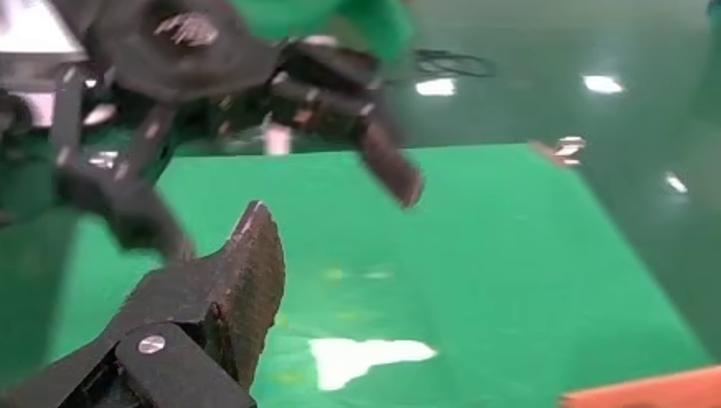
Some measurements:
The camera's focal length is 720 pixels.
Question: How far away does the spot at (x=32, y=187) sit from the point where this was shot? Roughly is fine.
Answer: About 213 centimeters

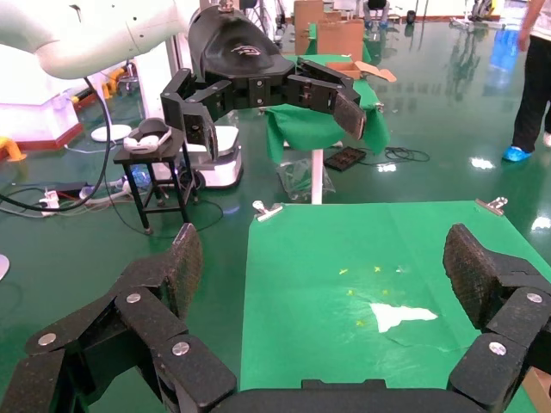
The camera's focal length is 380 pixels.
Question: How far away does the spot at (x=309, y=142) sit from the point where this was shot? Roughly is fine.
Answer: About 189 centimeters

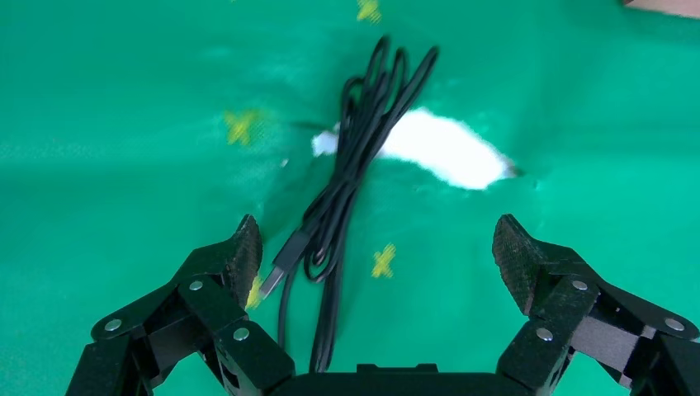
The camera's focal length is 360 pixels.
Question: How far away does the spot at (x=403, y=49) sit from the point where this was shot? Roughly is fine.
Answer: About 18 centimeters

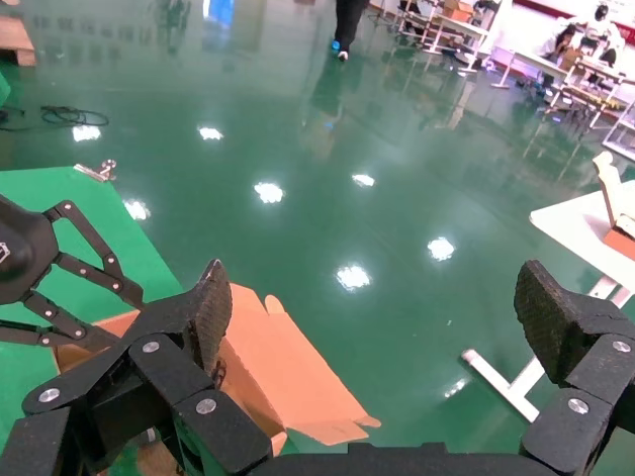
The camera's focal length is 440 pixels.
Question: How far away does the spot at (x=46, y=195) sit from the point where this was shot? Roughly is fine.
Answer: About 81 centimeters

